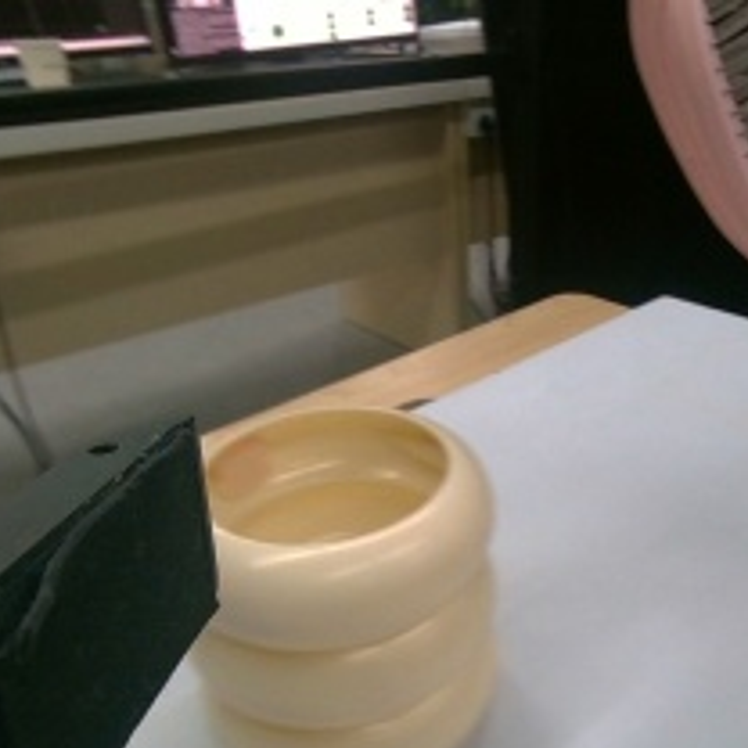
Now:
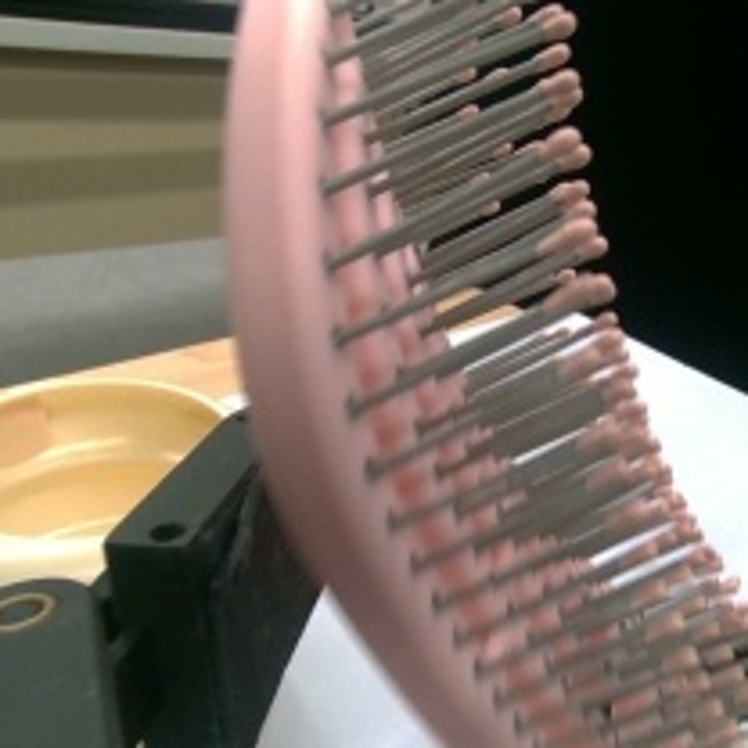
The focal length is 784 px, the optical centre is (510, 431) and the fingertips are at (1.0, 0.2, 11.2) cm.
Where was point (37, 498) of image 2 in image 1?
[273, 520]
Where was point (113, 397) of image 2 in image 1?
[318, 424]
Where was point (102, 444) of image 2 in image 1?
[315, 469]
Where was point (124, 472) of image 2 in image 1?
[342, 491]
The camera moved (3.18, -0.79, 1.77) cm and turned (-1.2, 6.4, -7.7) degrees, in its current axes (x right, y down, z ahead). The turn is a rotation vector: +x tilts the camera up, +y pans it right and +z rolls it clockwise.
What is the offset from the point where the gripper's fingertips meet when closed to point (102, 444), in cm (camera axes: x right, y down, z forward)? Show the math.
In image 1: (315, 469)
Lens distortion: small
With the camera's turn undone = (315, 469) rotated by (1.2, -6.4, 7.7) degrees = (217, 420)
Shift in x = 217 − 102 = 115 px
Pixels from centre = 217 − 510 = -293 px
Depth = (focal length × move right − pixels from centre × move ahead) ÷ shift = (784 × 3.18 − (-293) × 1.77) ÷ 115 = (2493.12 − (-518.61)) ÷ 115 = 3011.73 ÷ 115 = 26.2 cm
Right of the camera ≈ -13.8 cm
Down from the camera ≈ 0.4 cm
Offset = (right, down, depth) − fingertips = (-13.8, 0.4, 26.2) − (1.0, 0.2, 11.2) = (-14.8, 0.2, 15.0) cm
If I closed now, would that point be between the fingertips? no
